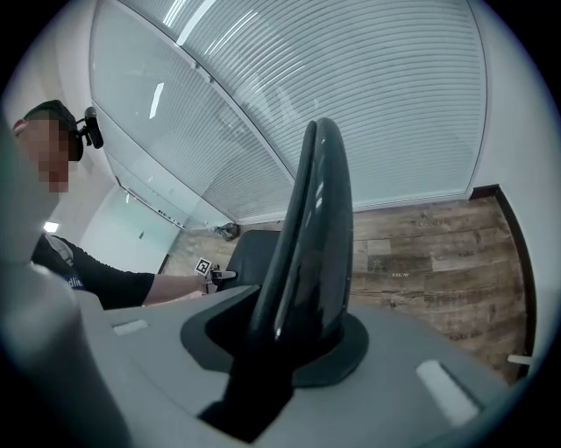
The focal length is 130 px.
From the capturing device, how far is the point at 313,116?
1.577ft

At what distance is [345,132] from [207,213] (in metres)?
1.775

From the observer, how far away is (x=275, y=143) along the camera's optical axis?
2.130 ft

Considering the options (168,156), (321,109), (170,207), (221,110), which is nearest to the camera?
(321,109)

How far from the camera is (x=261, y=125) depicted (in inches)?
22.79

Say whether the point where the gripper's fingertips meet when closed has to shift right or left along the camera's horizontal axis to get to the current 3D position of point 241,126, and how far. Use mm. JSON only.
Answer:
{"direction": "left", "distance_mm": 195}

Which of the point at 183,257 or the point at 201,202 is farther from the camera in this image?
the point at 183,257

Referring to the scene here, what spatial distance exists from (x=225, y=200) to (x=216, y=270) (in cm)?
91.7

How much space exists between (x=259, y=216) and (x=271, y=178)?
58.1cm

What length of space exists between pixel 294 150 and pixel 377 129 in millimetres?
417

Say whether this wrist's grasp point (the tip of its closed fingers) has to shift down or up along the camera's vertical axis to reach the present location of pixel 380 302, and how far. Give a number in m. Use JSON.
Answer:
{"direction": "down", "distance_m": 0.359}

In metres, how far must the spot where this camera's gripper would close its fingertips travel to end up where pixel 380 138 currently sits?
0.718

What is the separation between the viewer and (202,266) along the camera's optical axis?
1.702 ft

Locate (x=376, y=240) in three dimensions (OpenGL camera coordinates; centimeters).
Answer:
(58.7, -10.9, -69.3)

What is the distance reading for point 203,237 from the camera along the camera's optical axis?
2.149 meters

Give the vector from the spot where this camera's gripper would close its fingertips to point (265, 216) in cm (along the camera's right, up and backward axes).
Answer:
(-13.9, 11.1, -124.3)

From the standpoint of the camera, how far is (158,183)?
4.363ft

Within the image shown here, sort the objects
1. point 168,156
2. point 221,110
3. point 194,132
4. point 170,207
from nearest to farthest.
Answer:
point 221,110, point 194,132, point 168,156, point 170,207

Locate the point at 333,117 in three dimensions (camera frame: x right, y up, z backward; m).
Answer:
(0.231, 0.448, -0.455)

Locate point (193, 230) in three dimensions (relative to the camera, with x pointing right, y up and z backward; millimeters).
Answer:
(-1991, -194, -2749)

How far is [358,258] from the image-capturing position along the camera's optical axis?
0.709 m

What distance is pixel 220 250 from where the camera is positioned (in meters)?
1.615

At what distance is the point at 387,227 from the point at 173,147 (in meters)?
1.636

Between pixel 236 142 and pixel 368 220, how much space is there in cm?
97.3

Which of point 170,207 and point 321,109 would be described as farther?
point 170,207

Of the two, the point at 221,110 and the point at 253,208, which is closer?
the point at 221,110

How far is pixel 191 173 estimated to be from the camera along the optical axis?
1.035 meters
